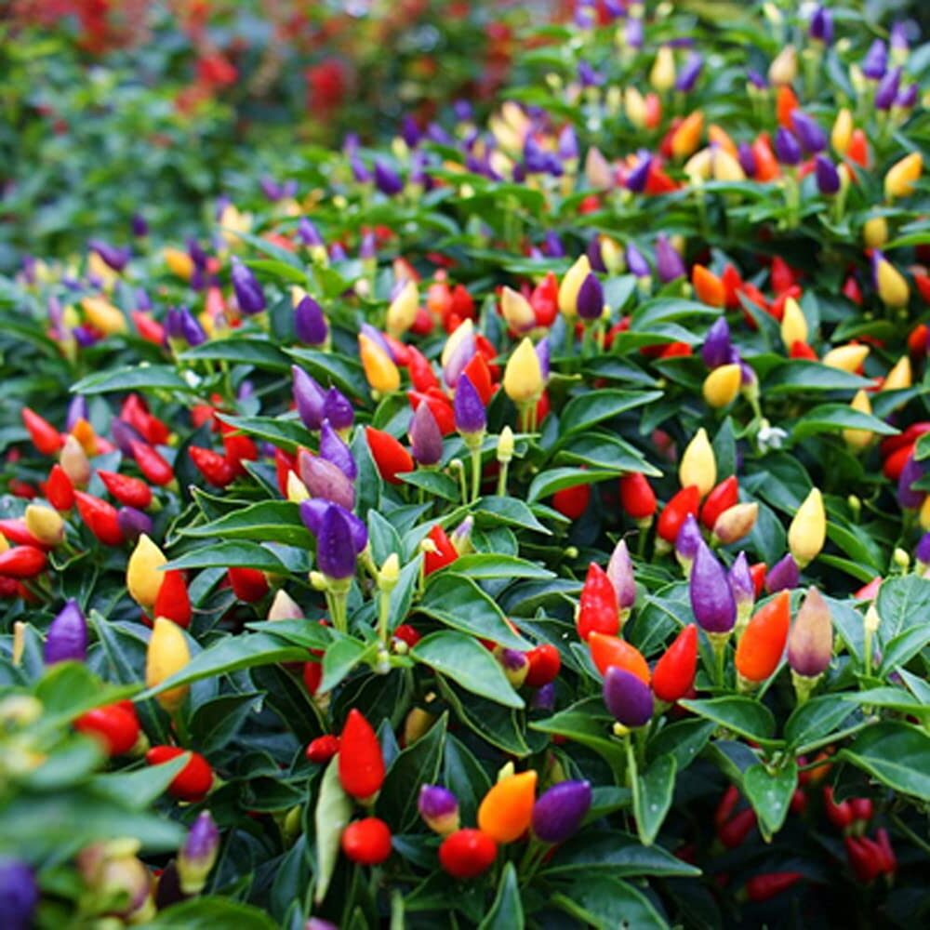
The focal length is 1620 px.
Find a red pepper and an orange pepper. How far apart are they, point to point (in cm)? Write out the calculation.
Red pepper: pixel (360, 758), depth ≈ 44.2 cm
Orange pepper: pixel (764, 639), depth ≈ 45.4 cm
Gap in the image plane ≈ 11.7 cm
Depth gap = 45.4 − 44.2 = 1.2 cm
Straight-line distance = √(gap in the image plane² + depth gap²) = √(11.7² + 1.2²) = 11.8 cm
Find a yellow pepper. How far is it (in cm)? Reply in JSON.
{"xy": [166, 661], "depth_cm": 44.5}
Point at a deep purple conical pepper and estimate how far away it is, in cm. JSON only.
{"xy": [710, 593], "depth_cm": 46.0}
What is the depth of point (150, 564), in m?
0.49
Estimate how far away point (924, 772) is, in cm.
43.3
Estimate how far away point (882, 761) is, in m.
0.44
